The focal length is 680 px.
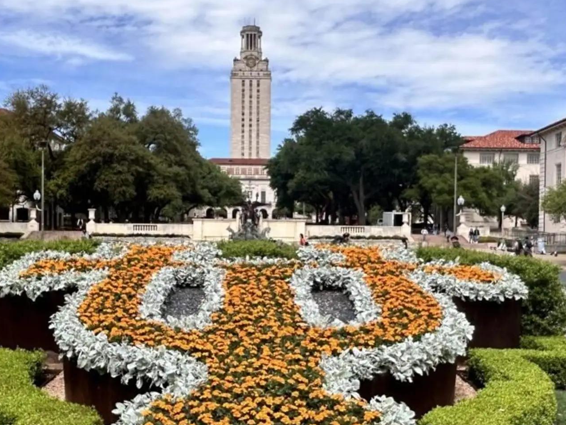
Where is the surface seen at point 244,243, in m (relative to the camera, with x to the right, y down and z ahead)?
(-0.68, 0.55, 11.92)

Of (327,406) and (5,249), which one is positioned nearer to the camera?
(327,406)

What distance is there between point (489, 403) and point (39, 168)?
50.7 metres

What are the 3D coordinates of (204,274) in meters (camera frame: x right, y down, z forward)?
(-1.08, 0.85, 9.27)

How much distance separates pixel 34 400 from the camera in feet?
19.5

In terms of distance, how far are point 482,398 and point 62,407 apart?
3743 mm

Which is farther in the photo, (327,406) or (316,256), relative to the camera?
(316,256)

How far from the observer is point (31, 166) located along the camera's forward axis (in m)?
51.5

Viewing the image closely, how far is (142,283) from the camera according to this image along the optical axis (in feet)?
27.6

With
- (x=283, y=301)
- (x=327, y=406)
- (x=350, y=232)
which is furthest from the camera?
(x=350, y=232)

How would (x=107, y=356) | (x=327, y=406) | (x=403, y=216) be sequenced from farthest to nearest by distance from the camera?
(x=403, y=216)
(x=107, y=356)
(x=327, y=406)

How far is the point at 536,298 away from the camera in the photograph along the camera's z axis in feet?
32.1

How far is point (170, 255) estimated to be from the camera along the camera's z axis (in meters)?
10.4

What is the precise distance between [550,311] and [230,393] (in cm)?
645

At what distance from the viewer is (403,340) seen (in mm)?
6491

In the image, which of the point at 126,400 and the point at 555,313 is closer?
the point at 126,400

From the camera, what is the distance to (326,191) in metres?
65.4

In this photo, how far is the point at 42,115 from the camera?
2078 inches

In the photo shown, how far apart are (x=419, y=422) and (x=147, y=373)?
230 cm

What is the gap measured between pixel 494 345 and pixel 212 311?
407 cm

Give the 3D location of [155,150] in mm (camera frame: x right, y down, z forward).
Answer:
(-10755, -5219, 56977)

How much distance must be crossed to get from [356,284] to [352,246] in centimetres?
325

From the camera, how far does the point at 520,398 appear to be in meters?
6.26
